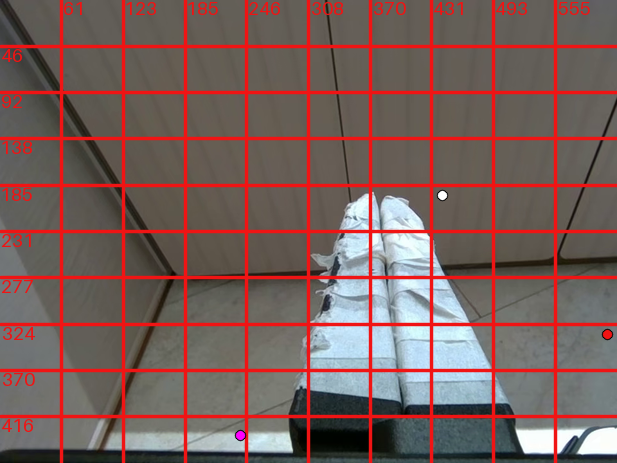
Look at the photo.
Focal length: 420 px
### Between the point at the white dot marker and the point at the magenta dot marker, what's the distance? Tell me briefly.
The distance is about 21.9 inches.

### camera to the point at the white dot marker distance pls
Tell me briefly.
About 29.1 inches from the camera.

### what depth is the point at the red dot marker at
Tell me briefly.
About 29.3 inches.

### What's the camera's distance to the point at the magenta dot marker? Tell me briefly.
Somewhere near 29.1 inches.

